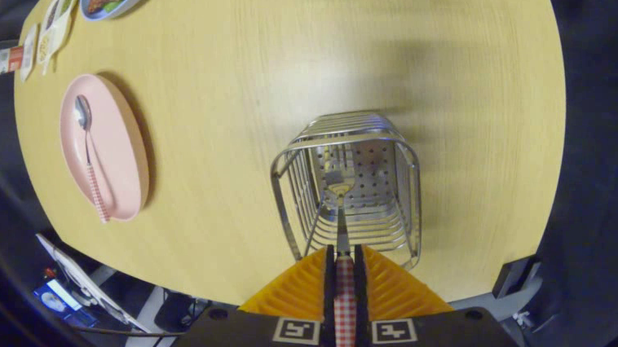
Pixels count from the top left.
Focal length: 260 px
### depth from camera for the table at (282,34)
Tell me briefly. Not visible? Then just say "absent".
19.9 centimetres or so.

